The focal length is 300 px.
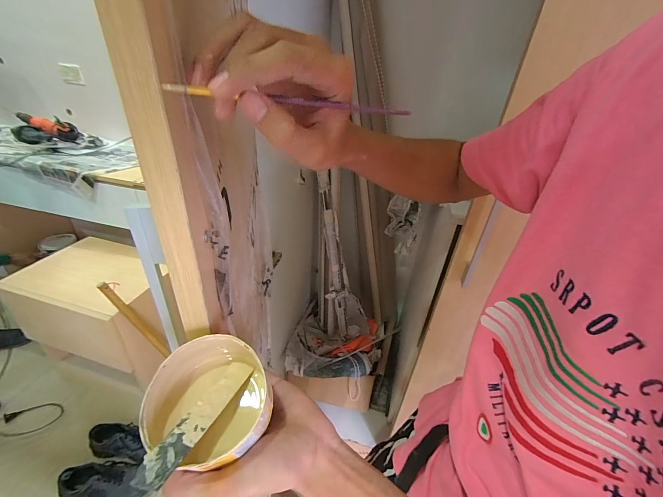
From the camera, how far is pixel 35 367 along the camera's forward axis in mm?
1330

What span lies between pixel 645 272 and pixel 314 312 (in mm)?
1271

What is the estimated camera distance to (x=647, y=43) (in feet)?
0.664

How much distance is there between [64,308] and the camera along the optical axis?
1.020 meters

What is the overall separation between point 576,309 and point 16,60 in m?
2.330

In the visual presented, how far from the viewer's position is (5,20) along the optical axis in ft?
4.441

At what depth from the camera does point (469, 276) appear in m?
0.595

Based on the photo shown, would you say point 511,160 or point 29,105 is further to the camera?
point 29,105

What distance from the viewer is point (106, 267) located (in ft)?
3.880

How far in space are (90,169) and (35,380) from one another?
938mm

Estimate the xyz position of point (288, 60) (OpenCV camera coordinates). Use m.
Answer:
(-0.023, -0.102, 0.162)

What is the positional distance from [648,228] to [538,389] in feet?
0.480

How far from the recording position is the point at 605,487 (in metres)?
0.211

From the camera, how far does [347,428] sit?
44.41 inches

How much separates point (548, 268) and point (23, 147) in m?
1.890

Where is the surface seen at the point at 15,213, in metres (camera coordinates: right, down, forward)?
(-1.774, -0.194, 1.680)

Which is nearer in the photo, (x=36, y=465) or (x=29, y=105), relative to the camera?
(x=36, y=465)

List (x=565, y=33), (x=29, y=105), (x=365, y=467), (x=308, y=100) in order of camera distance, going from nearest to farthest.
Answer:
(x=308, y=100) < (x=365, y=467) < (x=565, y=33) < (x=29, y=105)

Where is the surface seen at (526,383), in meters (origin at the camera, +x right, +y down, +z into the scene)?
(0.172, 0.119, 0.264)

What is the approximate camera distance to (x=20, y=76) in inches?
59.44

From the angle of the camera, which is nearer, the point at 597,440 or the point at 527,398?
the point at 597,440

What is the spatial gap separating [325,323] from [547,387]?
1.134 metres

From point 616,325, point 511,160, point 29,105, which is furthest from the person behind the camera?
point 29,105
